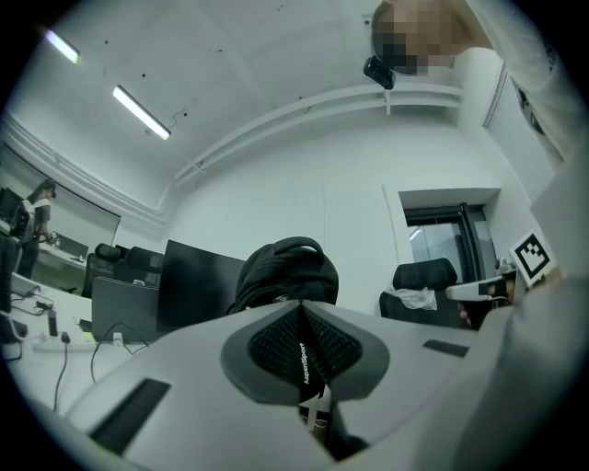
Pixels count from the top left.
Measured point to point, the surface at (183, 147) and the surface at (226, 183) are 1.45 m apart.
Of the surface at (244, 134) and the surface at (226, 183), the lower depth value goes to the surface at (244, 134).
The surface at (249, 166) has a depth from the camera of 1.82 m.
